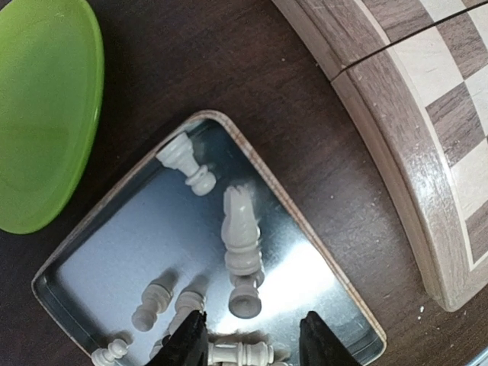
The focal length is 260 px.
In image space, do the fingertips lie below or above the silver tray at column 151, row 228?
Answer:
Below.
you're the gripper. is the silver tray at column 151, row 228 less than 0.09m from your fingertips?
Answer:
Yes.
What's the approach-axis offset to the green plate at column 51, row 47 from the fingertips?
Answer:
62mm.
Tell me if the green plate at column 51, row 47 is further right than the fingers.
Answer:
No.
